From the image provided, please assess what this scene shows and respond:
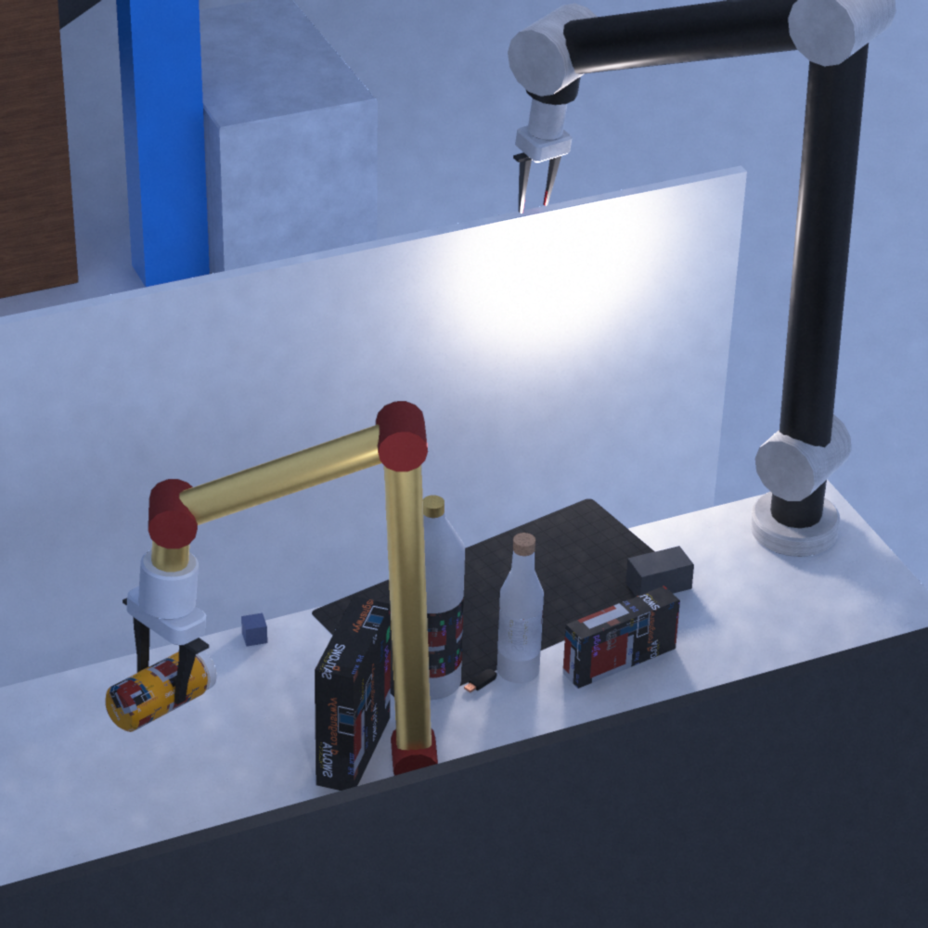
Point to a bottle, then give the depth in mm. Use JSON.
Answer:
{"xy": [521, 615], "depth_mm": 3590}

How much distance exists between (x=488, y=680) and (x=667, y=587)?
0.334 m

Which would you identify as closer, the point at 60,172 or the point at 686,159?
the point at 60,172

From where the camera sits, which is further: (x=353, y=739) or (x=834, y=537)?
(x=834, y=537)

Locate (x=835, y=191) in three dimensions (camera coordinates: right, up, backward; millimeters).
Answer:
(508, 372, -3578)

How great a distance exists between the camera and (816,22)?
3.432 meters

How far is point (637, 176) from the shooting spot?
6.204m

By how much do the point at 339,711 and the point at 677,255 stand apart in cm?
112.0

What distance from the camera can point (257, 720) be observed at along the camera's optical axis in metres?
3.587

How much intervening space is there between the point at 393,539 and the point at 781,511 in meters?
0.943

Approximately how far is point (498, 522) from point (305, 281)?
0.640m

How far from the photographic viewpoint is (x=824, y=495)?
12.823 ft

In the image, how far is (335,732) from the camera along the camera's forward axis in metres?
3.419

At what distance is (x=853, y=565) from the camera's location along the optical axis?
3.896 metres

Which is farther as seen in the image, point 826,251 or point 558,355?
point 558,355

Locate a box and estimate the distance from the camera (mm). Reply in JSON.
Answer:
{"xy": [621, 637], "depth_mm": 3648}

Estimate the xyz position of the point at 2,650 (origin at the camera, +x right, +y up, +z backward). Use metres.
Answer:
(-0.714, -0.288, -4.044)

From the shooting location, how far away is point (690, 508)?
14.718ft

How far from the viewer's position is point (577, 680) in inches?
143.65
